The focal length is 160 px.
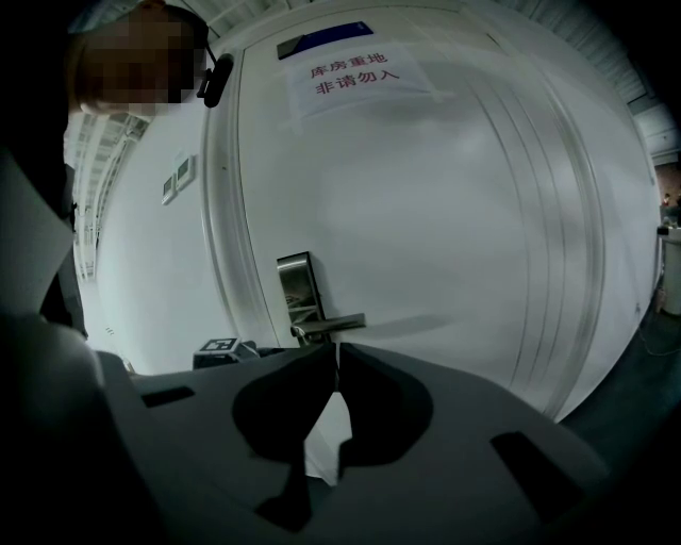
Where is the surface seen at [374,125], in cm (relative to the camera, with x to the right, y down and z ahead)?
(6.3, -27.5, 23.7)

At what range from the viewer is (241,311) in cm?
32.7

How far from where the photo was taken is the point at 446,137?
8.47 inches

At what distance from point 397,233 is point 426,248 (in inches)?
2.25

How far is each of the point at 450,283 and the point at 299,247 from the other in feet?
0.95

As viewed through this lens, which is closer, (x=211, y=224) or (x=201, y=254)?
(x=211, y=224)

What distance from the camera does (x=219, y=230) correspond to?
30.3 centimetres

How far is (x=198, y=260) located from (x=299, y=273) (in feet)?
1.01

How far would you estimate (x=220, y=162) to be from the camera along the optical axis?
0.946 feet

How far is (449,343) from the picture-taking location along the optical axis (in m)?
0.27

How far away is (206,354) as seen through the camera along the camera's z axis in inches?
7.12

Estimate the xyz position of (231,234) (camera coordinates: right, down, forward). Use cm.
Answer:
(-24.0, -8.0, 31.1)

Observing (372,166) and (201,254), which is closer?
(372,166)

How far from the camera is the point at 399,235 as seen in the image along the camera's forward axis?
0.865ft

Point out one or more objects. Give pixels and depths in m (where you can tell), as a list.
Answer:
- lock plate (298, 282): 0.303 m
- paper sign (356, 76)

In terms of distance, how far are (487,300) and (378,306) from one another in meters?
0.22

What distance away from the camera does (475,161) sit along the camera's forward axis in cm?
21.1
